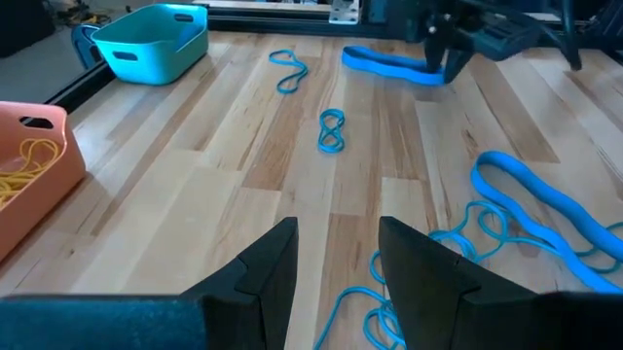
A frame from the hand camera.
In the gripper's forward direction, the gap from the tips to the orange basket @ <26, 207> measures 11.3 centimetres.
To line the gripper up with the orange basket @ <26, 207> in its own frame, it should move 22.4 centimetres to the left and 4.5 centimetres down.
